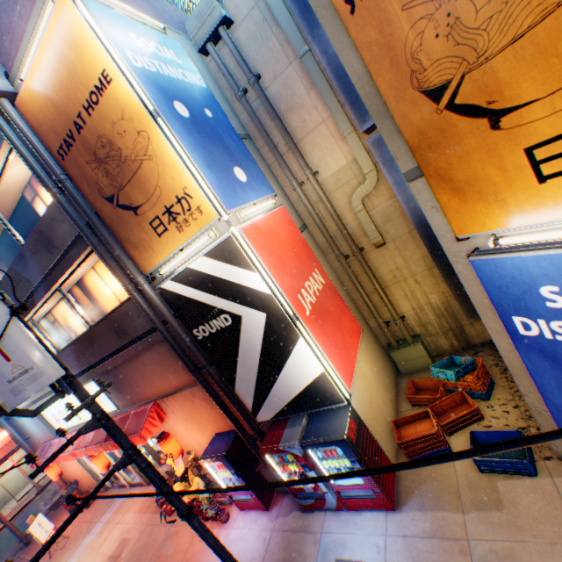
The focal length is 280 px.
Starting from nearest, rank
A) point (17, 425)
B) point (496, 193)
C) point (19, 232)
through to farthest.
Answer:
point (496, 193)
point (19, 232)
point (17, 425)

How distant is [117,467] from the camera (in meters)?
5.21

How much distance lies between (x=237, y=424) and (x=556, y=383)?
6582 mm

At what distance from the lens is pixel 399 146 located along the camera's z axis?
3.86 m

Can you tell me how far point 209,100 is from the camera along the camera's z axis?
6.90 m

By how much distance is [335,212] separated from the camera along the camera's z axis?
7867 mm

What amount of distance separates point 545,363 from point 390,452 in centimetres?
426

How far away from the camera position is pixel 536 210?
9.16 feet

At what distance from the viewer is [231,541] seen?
7492 mm

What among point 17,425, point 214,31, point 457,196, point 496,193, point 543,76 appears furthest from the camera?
point 17,425

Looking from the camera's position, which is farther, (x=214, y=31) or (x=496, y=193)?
(x=214, y=31)

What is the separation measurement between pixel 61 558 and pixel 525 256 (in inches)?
724

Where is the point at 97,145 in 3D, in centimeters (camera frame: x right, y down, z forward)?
(-363, -268, 555)

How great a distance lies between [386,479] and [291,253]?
17.8 feet

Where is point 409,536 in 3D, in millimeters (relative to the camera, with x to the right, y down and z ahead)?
(2437, 4850, 5324)

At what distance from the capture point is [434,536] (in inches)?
202

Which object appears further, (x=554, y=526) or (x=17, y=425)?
(x=17, y=425)

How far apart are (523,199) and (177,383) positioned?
908 centimetres

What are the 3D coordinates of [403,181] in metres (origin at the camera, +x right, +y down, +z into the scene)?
(2.46, -2.00, 5.64)

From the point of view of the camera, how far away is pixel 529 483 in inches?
196

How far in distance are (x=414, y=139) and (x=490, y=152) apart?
0.86 metres

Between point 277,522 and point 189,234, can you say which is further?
point 277,522

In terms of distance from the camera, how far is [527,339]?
12.4ft
